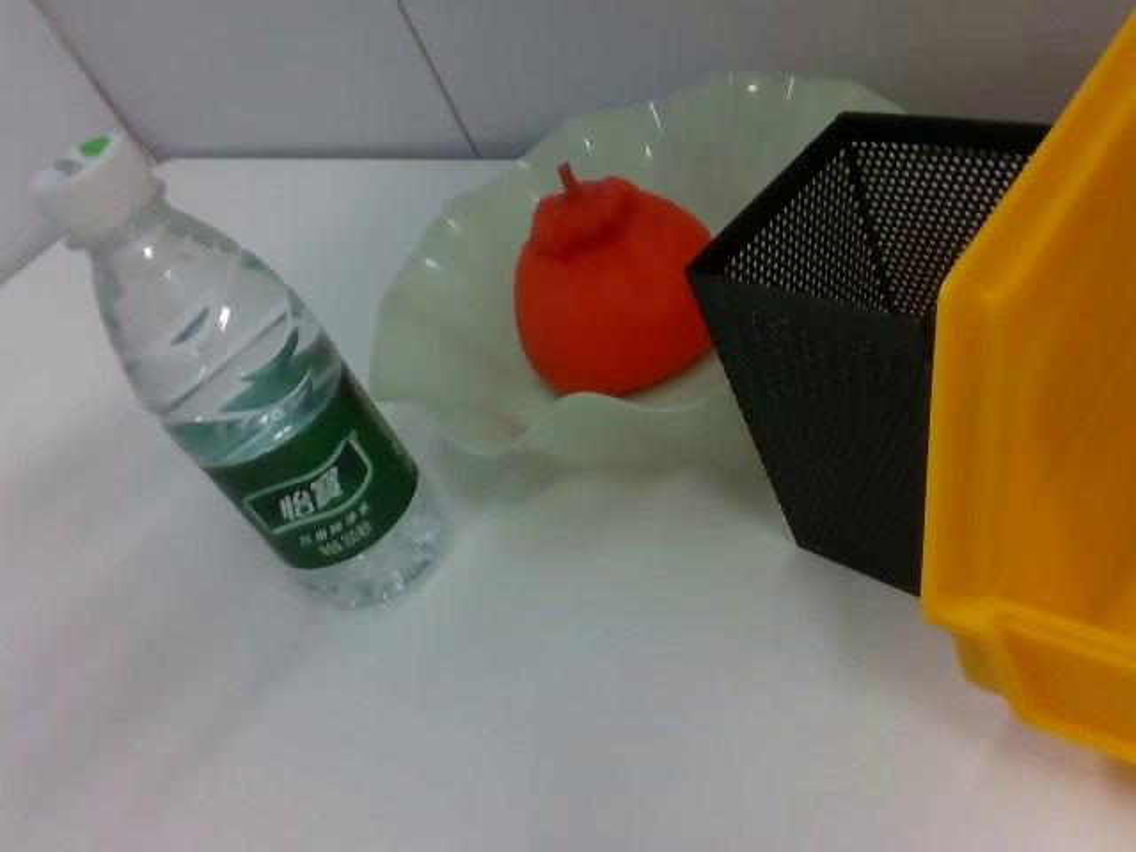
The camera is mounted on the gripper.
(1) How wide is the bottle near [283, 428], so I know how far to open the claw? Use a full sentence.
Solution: A gripper closing on the bottle near [283, 428] needs an opening of about 5.9 centimeters.
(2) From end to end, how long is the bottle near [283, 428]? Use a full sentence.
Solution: From one end to the other, the bottle near [283, 428] is roughly 18.0 centimeters.
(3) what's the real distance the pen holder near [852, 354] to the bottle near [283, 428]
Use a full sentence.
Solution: The direct distance between the pen holder near [852, 354] and the bottle near [283, 428] works out to 18.4 centimeters.
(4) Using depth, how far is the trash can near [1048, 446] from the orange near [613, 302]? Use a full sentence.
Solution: The trash can near [1048, 446] and the orange near [613, 302] are 19.4 centimeters apart.
